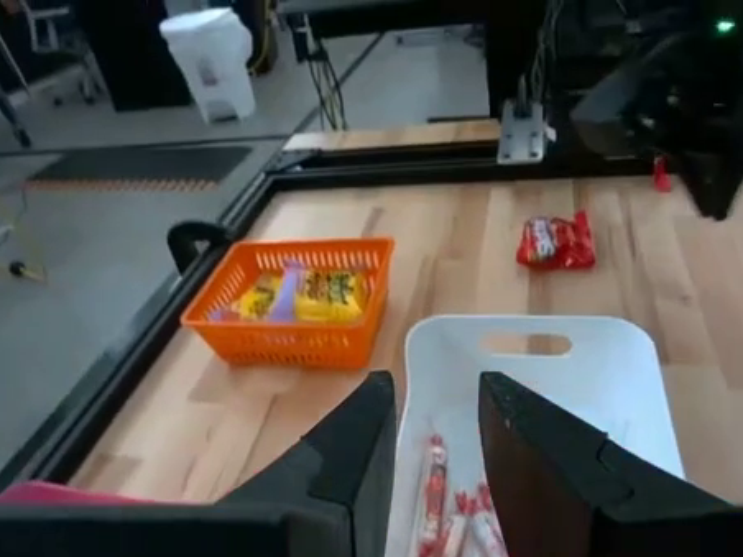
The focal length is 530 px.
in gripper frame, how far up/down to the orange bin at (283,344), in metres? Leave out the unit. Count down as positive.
0.116
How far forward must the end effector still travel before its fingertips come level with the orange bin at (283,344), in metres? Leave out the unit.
0.276
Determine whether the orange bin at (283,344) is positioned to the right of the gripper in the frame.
nope
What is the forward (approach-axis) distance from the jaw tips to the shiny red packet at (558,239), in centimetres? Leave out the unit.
37.1
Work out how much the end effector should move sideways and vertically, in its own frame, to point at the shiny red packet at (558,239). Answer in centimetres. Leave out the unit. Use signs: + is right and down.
14.0, 5.5
